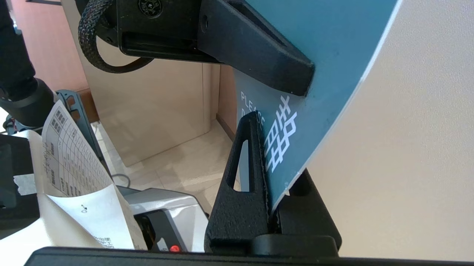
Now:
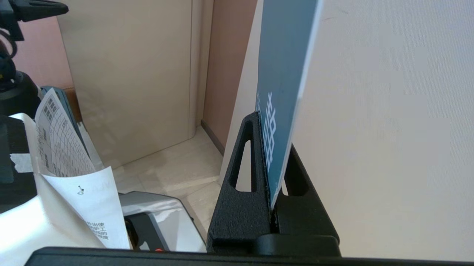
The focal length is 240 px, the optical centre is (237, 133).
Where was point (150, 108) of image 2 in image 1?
[165, 104]
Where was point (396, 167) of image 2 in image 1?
[420, 168]
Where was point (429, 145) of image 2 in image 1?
[458, 146]
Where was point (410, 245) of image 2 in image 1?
[435, 249]
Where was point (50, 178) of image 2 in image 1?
[55, 198]
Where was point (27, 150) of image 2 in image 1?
[31, 171]
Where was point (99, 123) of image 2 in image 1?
[116, 121]
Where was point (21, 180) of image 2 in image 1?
[23, 204]
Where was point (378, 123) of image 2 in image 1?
[399, 121]
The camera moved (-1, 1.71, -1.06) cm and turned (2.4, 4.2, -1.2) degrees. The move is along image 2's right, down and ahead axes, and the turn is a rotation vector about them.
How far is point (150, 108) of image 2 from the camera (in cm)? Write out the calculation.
In image 1: (165, 104)
Lens distortion: small
Without the rotation = (165, 104) rotated by (-2.4, -4.2, 1.2) degrees = (146, 112)
Parallax in x = 146 - 150 = -4 px, too small to triangulate
Estimated depth: about 87.3 cm
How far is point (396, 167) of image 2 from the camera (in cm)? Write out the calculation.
In image 1: (420, 168)
Lens distortion: small
Without the rotation = (420, 168) rotated by (-2.4, -4.2, 1.2) degrees = (394, 180)
Parallax in y = 180 - 167 = 13 px
Pixels from centre = 180 - 133 = 47 px
Depth = (focal length * move down - pixels from centre * move ahead) / parallax = (240 * 1.71 - 47 * (-1.06)) / 13 = (410.4 - (-49.82)) / 13 = 460.22 / 13 = 35.4 cm
